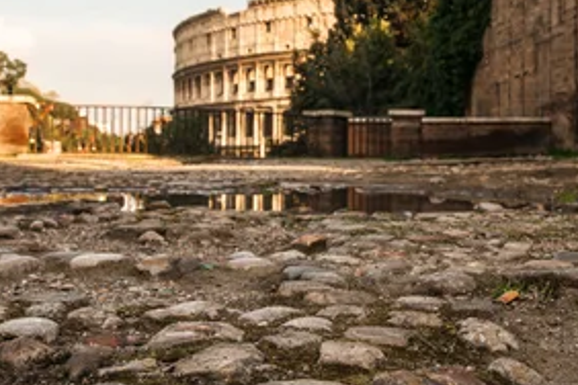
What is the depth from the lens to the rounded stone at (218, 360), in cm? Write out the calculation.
Opposite edges: (176, 362), (262, 362)
True size across the view: about 18.2 cm
Size in the image = 262 - 176 = 86 px
Focal length: about 670 px
Distance = focal length * true size / size in the image = 670 * 18.2 / 86 = 141.8 cm
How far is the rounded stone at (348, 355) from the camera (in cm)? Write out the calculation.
Opposite edges: (318, 351), (385, 359)
True size across the view: about 14.8 cm
Size in the image = sqrt((385 - 318)^2 + (359 - 351)^2) = 67 px
Distance = focal length * true size / size in the image = 670 * 14.8 / 67 = 148.0 cm
